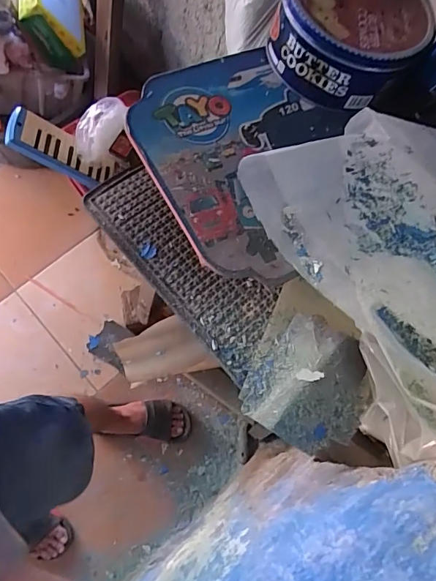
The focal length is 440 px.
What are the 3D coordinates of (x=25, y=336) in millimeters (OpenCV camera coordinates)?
(-560, 134, 1279)

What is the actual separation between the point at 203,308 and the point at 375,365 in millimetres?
216

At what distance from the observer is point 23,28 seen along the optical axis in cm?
116.7

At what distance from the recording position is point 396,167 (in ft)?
1.322

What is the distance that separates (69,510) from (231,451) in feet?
1.433

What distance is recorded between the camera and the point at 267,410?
52.1 centimetres

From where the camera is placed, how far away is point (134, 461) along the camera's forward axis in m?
1.170

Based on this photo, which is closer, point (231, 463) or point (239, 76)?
point (239, 76)

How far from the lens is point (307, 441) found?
0.522 meters

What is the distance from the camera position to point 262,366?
0.546 metres

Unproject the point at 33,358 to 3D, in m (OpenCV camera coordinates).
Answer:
(-0.528, 0.193, 1.253)

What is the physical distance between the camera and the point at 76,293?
4.314 feet

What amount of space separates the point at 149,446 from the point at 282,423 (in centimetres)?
75.4

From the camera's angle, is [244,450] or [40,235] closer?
[244,450]

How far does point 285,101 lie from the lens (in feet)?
1.869

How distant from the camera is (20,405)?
23.85 inches

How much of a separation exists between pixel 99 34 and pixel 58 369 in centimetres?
94.4

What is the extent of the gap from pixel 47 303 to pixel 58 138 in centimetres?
50.2

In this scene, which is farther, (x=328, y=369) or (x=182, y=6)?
(x=182, y=6)

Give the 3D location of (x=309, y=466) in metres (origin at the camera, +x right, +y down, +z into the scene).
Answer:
(0.128, 0.248, 0.630)

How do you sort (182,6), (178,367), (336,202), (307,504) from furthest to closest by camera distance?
(182,6) → (178,367) → (307,504) → (336,202)

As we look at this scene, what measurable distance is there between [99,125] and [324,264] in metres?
0.853

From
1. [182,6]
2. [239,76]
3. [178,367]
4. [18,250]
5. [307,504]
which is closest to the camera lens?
[307,504]
